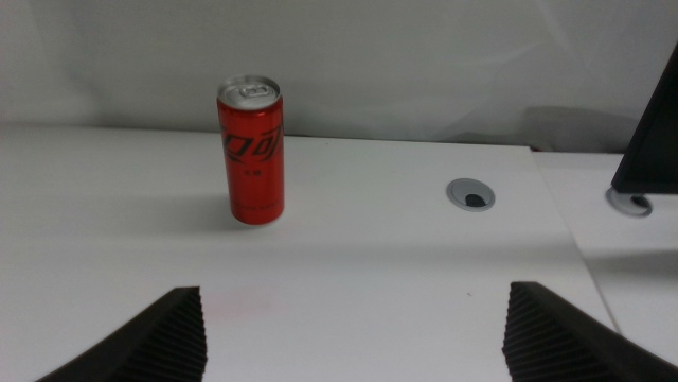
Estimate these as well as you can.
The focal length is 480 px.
tool tip to the can along axis (centimetres) ... 31.2
